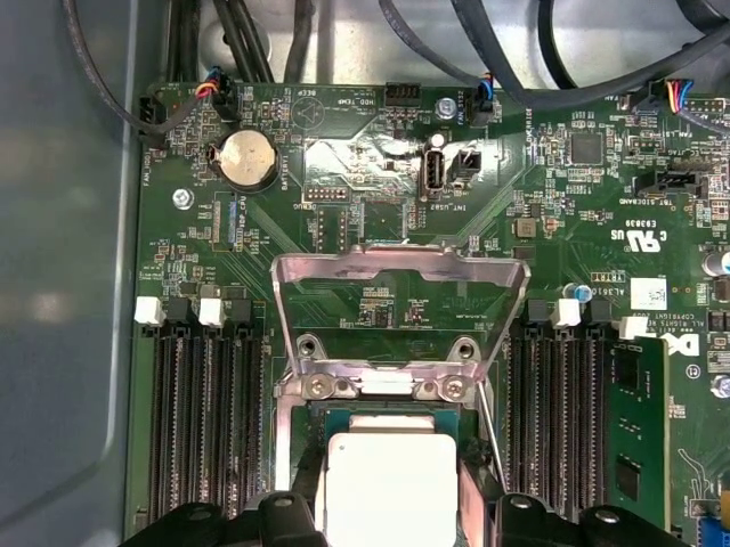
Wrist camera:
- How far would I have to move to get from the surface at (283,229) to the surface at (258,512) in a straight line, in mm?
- 94 millimeters
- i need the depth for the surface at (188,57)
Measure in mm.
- 182 millimeters
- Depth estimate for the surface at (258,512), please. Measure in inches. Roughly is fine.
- 4 inches
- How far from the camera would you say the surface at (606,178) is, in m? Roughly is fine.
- 0.16 meters
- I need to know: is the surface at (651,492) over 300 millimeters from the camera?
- nope
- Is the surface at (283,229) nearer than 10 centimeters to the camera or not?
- nope
